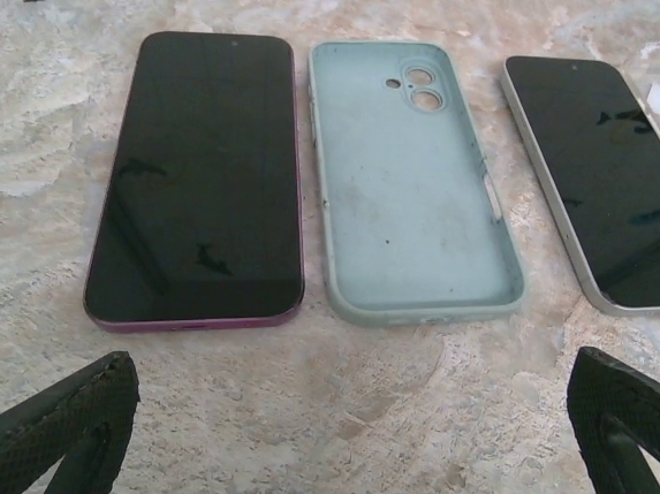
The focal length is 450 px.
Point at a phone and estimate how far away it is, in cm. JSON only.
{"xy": [198, 247], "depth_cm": 15.7}
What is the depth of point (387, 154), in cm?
20.4
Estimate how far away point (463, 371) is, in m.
0.153
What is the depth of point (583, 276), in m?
0.177
